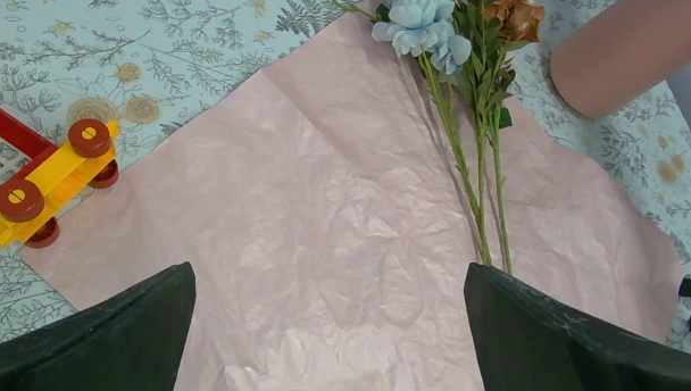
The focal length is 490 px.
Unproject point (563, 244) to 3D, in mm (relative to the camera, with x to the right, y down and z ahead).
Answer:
(252, 58, 566)

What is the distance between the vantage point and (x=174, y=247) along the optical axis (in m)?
0.40

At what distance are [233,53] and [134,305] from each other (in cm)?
42.8

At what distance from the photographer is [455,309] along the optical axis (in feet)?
1.58

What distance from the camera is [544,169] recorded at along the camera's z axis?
607 millimetres

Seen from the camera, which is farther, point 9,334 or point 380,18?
point 380,18

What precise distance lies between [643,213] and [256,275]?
54.4cm

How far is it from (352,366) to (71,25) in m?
0.39

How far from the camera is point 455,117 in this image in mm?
578

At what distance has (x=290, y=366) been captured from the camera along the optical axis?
0.40 m

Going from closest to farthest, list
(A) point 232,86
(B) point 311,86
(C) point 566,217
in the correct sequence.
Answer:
(A) point 232,86
(B) point 311,86
(C) point 566,217

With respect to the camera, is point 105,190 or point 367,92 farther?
point 367,92

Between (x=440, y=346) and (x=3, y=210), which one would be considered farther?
(x=440, y=346)

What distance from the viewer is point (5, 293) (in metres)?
0.34

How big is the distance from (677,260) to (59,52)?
0.75 meters

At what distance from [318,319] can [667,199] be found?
1.858 ft

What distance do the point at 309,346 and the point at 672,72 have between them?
1.772ft

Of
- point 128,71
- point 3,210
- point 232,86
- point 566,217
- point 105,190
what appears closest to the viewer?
point 3,210

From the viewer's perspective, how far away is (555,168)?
61.3 cm

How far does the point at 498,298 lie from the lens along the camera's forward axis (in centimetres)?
11.9

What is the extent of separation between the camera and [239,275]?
0.41 meters

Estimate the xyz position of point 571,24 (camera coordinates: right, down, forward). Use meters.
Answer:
(0.347, -0.262, 0.762)

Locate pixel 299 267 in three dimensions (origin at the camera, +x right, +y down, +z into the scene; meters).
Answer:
(-0.041, 0.064, 0.432)
